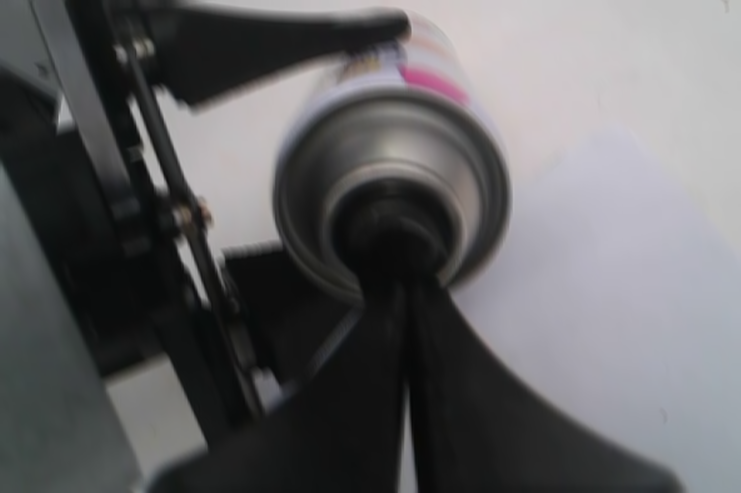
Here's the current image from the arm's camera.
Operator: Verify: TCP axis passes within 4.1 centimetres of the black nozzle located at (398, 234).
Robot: Yes.
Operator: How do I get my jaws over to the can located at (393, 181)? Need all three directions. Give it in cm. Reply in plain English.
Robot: Head 0 centimetres left, 3 centimetres up and 3 centimetres forward.
